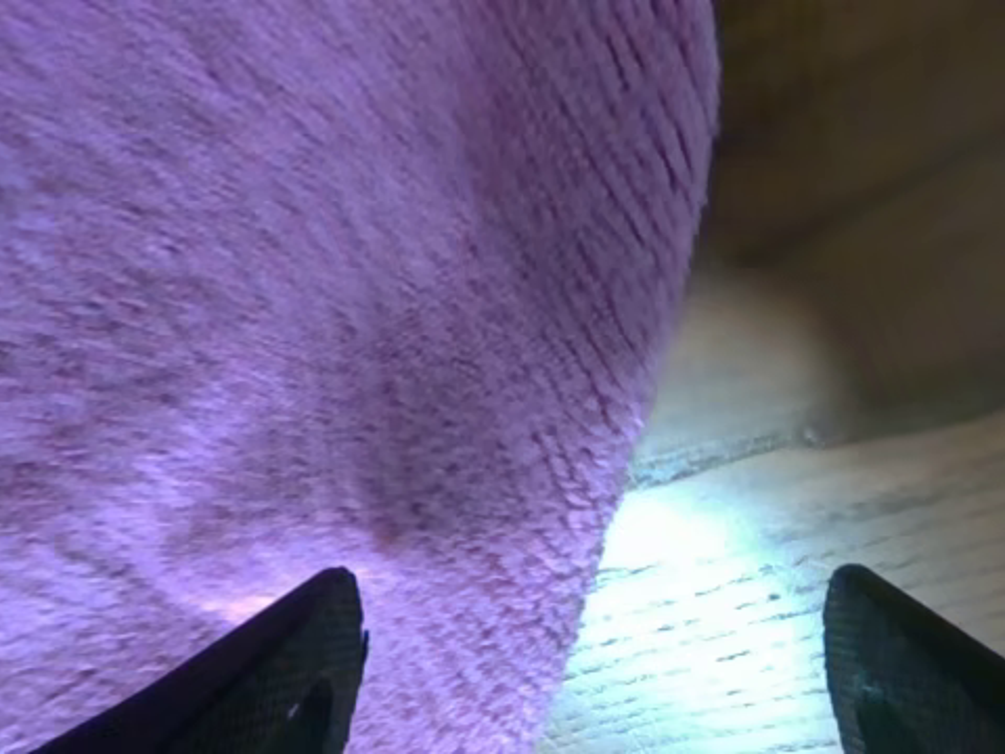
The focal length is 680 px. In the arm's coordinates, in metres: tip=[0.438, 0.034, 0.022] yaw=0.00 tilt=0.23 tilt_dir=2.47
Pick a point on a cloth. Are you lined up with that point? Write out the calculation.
Cloth: at (308, 218)
Where the gripper would land: (614, 519)
Offset right in the picture: about -0.047 m
Offset up in the picture: about 0.053 m
Picture right, in the arm's axes = (cos(yaw), sin(yaw)) = (cos(0.00), sin(0.00)) = (1.000, 0.000)
Picture up, in the arm's axes = (-sin(yaw), cos(yaw)) = (0.000, 1.000)
Move = offset right * picture right + offset up * picture up = -0.047 * (1.000, 0.000) + 0.053 * (0.000, 1.000) = (-0.047, 0.053) m
New position = tip + move = (0.438, 0.034) + (-0.047, 0.053) = (0.391, 0.087) m
Length of the move = sqrt((-0.047)^2 + 0.053^2) = 0.071 m
Lined up (within 0.02 m)? 0.071 >= 0.02, so no
